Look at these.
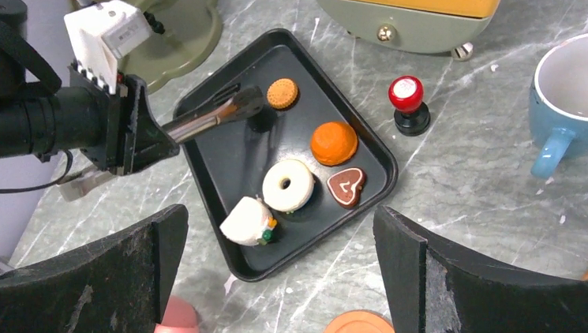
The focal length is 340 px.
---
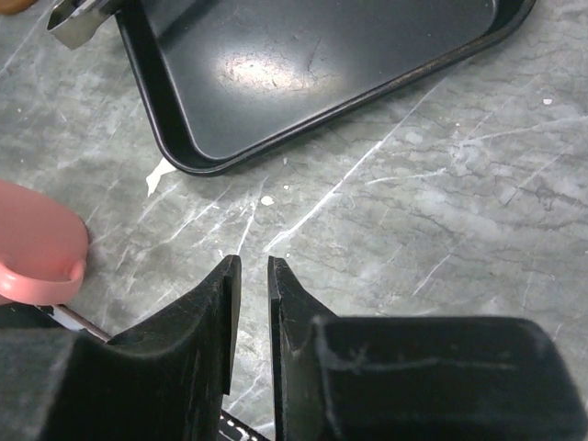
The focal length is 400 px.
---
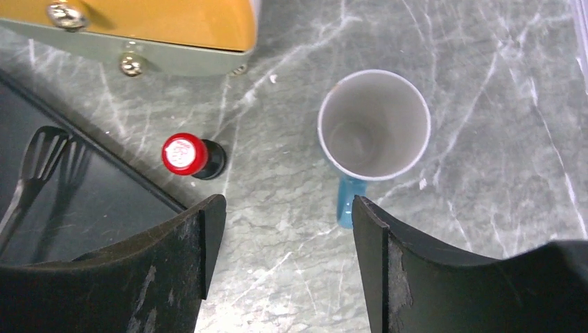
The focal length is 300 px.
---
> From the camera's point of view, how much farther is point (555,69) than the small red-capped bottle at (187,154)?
about 8.4 centimeters
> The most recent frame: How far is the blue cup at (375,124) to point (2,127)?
about 39.4 centimeters
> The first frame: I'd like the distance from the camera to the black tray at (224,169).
about 51.6 centimeters
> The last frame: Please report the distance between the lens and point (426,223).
about 31.4 centimeters
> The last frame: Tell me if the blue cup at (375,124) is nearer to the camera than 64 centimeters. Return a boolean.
true
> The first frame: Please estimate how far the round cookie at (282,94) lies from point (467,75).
about 24.5 centimeters
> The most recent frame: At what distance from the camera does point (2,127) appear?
about 31.8 centimeters
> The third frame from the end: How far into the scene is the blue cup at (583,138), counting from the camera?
about 27.8 centimeters
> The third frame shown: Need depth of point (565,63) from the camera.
about 32.8 centimeters
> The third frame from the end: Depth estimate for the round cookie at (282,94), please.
about 50.7 centimeters
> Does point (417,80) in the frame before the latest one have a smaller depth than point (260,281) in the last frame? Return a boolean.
true
